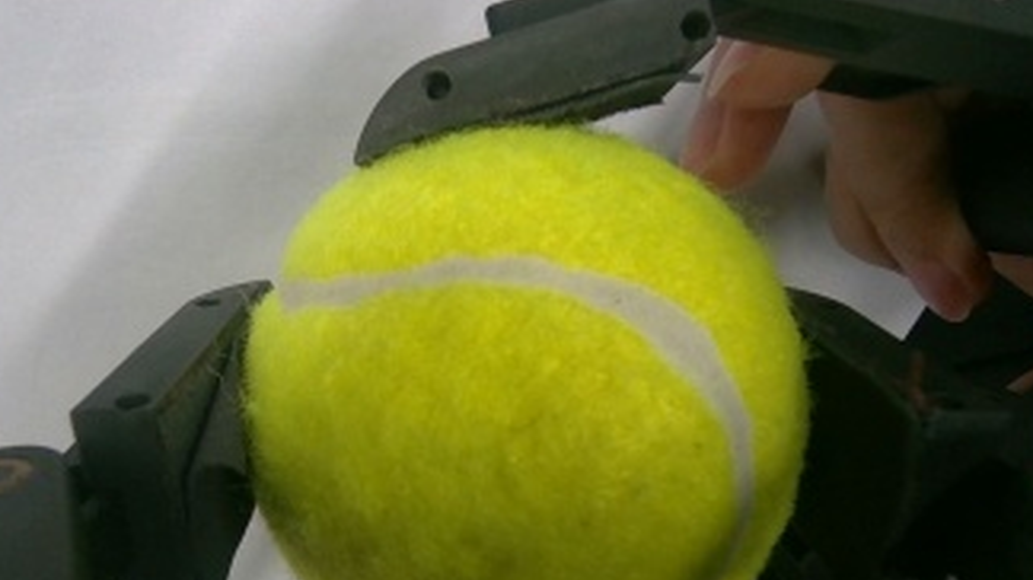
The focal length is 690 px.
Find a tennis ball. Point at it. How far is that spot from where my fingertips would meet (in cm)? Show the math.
Where the fingertips would meet: pixel (505, 343), depth: about 10.8 cm
Tennis ball: pixel (527, 393), depth: about 5.3 cm
Forward = object depth - fingertip depth = 5.3 - 10.8 = -5.5 cm
Right of the fingertips: about -0.1 cm
Down from the fingertips: about 0.6 cm
Total distance = sqrt(forward^2 + right^2 + down^2) = sqrt((-5.5)^2 + (-0.1)^2 + 0.6^2) = 5.5 cm
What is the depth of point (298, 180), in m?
0.144
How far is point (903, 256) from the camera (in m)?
0.148
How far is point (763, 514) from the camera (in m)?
0.063
